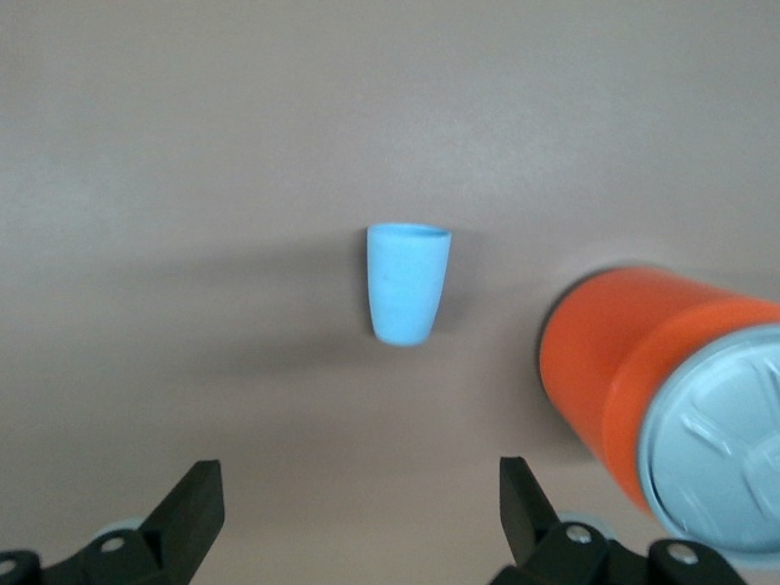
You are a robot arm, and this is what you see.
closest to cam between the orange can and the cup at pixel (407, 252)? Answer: The orange can
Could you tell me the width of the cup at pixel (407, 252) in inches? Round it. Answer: 3 inches
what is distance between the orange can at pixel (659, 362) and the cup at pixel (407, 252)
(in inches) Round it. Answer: 8 inches
